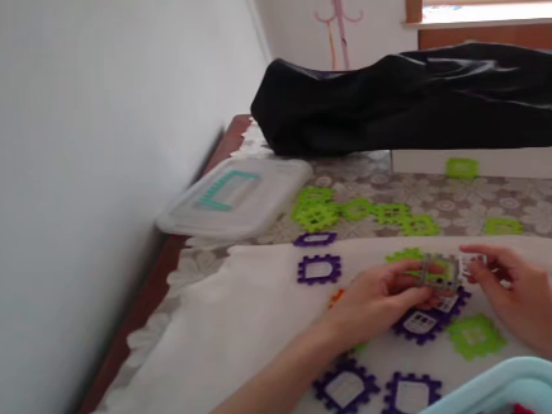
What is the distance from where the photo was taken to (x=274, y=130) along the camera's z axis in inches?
29.10

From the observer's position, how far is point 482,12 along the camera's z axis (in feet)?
5.465

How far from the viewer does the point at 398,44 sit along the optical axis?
1627 mm

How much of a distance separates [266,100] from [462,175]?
0.391m

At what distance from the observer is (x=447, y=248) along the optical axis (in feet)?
1.640

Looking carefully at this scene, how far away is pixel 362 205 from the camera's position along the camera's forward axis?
2.094ft

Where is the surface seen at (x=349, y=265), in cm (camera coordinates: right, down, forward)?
(9.5, 10.0, 52.9)

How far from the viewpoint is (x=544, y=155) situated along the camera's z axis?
55.6 cm

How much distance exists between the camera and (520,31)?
160.5 cm

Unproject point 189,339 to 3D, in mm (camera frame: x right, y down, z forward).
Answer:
(-84, 184, 497)

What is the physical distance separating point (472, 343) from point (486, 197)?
0.997ft

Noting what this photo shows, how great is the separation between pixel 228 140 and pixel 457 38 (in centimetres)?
145.1

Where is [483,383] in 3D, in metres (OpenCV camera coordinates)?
(0.141, 0.163, 0.269)

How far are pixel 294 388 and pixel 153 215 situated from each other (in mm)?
424

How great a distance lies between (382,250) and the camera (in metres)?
0.537

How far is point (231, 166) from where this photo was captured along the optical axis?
0.800m

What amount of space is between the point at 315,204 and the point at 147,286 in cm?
26.4

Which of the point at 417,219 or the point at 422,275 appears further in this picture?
the point at 417,219

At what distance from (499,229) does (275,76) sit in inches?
20.12
